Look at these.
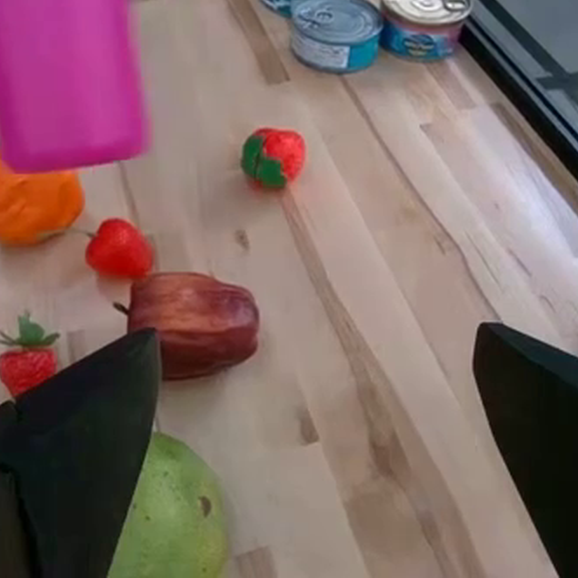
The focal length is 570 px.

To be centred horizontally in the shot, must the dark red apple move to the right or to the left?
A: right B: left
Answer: A
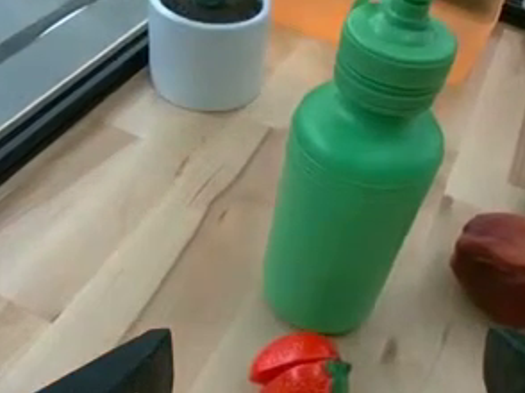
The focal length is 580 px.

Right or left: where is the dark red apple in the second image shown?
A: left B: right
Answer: B
